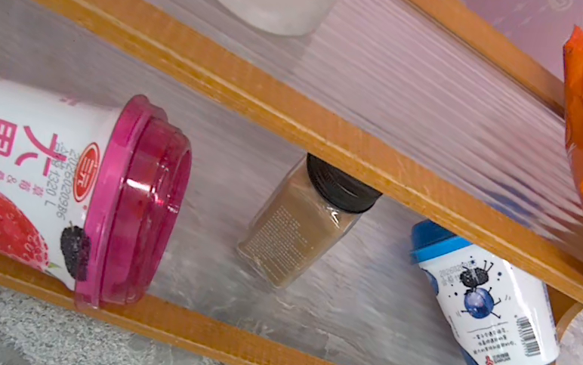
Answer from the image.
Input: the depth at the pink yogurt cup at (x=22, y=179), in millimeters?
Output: about 224 mm
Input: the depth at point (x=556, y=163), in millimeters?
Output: about 292 mm
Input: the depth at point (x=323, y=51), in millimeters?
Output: about 237 mm
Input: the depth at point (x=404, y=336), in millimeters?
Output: about 364 mm
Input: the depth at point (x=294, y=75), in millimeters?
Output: about 221 mm
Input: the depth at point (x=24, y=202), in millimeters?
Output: about 226 mm
